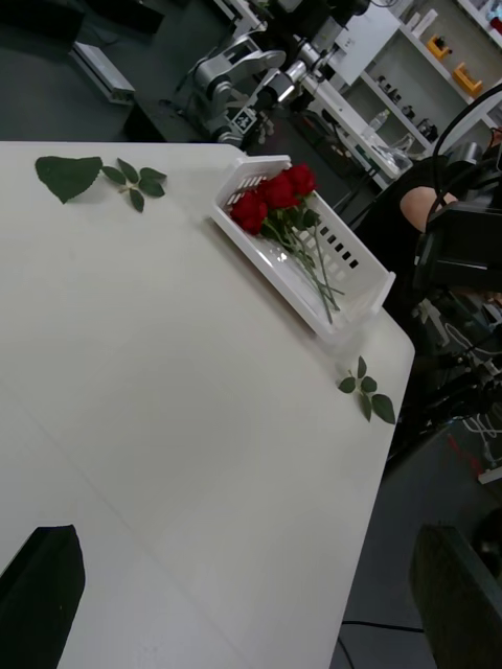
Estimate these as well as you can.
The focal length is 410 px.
[request] The red bloom at <279, 191>: how wide, in mm?
[reply] 58mm.
[request] How far back from the lens is the red rose at <250, 212>, in mm?
[reply] 766mm.
[request] Report the depth value at the leaf sprig at <366, 389>. (in mm)
[reply] 764mm.
